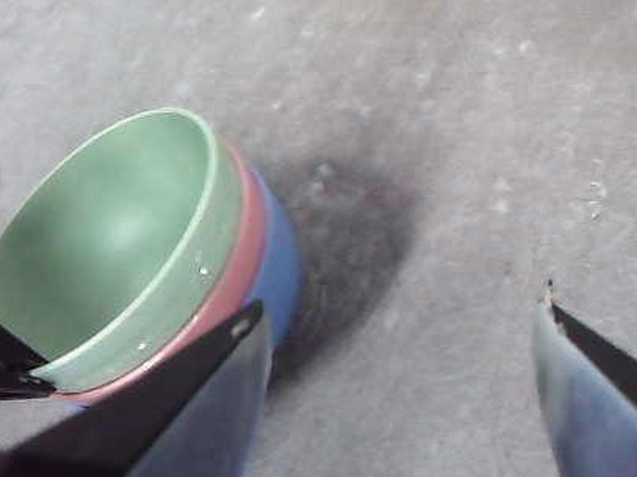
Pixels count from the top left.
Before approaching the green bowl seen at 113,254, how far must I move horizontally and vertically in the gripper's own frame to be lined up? left 16.3 cm, then down 11.1 cm
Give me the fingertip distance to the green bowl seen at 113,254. 31.4 cm
